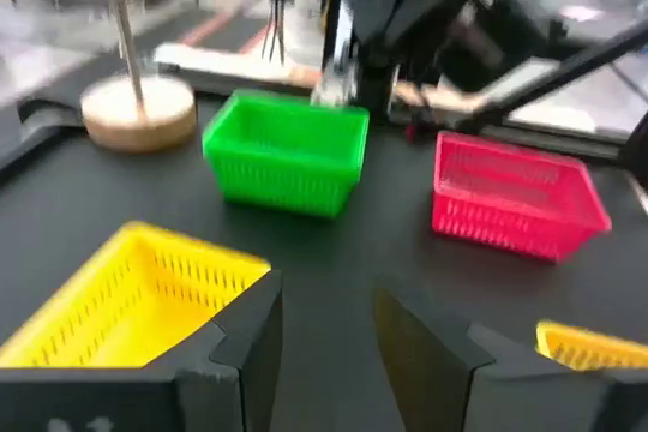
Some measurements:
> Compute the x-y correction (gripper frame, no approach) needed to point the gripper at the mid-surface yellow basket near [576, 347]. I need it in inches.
right: 6.9 in, then down: 4.3 in
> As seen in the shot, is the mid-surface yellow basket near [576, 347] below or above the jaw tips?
below
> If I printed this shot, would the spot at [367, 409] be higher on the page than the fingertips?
no
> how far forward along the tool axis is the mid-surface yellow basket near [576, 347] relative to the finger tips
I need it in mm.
113 mm
